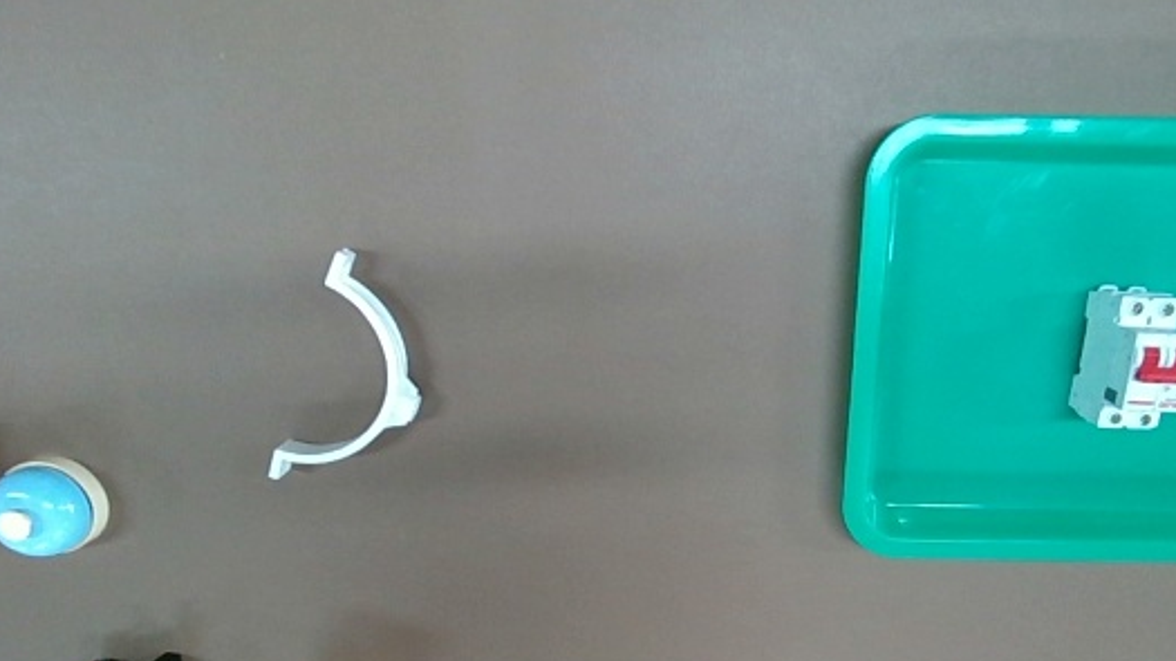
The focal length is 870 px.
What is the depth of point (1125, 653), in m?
0.595
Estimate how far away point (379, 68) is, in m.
0.489
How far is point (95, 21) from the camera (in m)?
0.483
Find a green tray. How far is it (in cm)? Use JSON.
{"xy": [899, 352], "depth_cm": 53.5}
